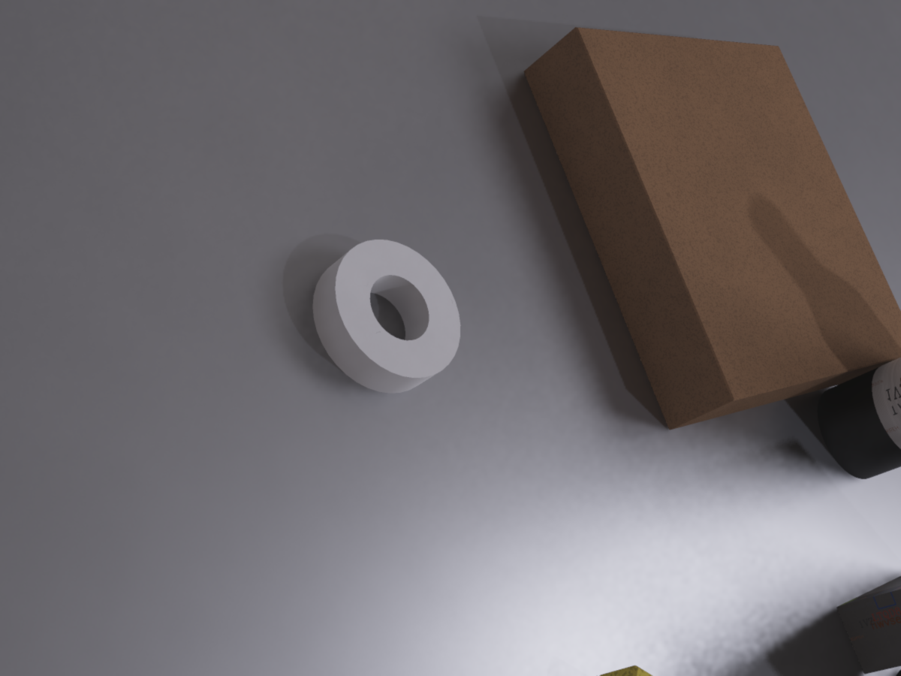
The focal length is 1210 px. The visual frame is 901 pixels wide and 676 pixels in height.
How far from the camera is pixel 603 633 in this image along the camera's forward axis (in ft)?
1.845

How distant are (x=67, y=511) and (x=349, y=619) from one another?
0.121 metres

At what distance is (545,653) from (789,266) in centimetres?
28.9

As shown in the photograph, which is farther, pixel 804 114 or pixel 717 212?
pixel 804 114

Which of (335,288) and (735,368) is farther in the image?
(735,368)

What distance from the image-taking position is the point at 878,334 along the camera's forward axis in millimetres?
731

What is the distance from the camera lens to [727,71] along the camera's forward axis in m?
0.745

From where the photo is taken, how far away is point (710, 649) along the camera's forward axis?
0.602 meters

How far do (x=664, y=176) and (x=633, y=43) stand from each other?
0.288ft

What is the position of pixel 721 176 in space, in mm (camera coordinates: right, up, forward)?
(156, 93, 694)

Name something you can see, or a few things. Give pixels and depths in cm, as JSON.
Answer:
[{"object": "box", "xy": [715, 218], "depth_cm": 67.2}]

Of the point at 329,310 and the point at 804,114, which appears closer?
the point at 329,310

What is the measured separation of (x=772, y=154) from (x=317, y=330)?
1.139 ft

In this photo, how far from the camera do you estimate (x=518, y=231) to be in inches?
25.14

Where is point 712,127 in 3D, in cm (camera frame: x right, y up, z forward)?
(15.3, 12.4, 70.8)

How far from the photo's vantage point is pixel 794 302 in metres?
0.688

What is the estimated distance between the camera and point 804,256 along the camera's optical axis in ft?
2.343

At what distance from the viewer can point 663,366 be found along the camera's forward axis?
0.646 meters
